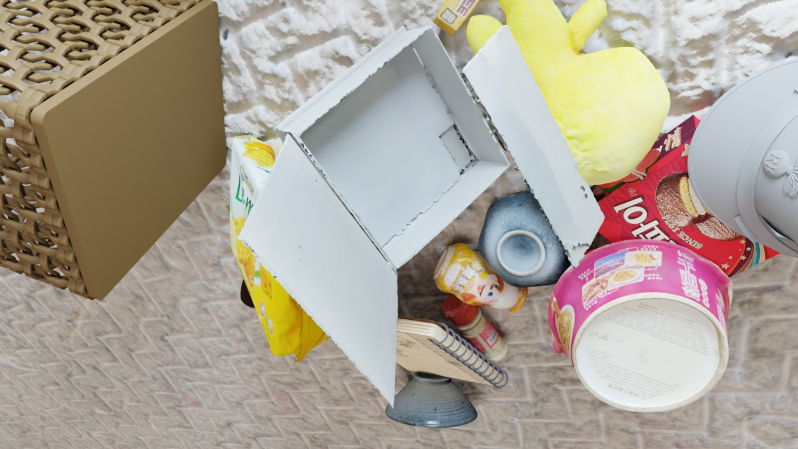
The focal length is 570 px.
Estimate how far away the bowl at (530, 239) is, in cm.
60.6
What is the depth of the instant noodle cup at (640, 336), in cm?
57.0
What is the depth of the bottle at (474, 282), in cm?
68.0
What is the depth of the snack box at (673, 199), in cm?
56.0
